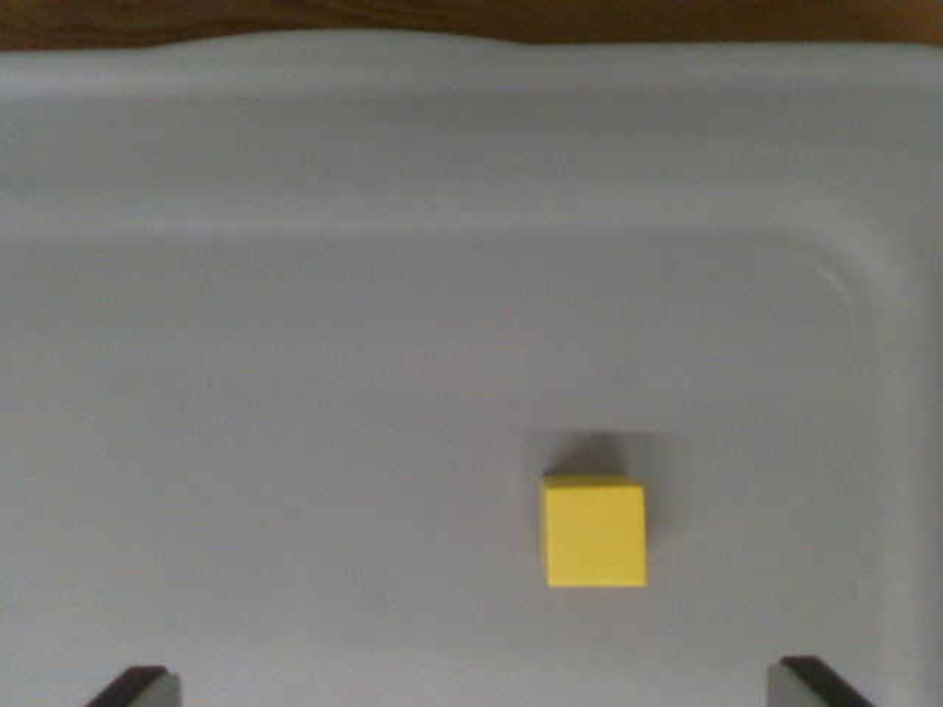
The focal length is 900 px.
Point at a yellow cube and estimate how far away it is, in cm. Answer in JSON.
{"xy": [591, 514], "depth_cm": 40.2}
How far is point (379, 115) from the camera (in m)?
0.440
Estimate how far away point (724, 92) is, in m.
0.439
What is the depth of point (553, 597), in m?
0.444
